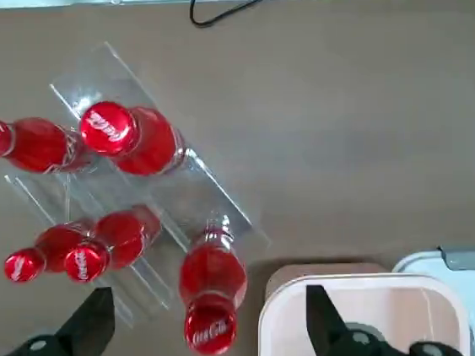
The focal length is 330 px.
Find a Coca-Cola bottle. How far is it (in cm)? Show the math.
Position in the image: (121, 235)
Endpoints: (94, 228), (129, 263)
Apparent size = √((129 − 94)² + (263 − 228)²) = 49 px
True size ≈ 4.3 cm
Depth = focal length × true size / apparent size = 330 × 4.3 / 49 = 29.0 cm
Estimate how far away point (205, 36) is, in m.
0.493
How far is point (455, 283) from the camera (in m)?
0.498
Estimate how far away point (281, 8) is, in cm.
49.5
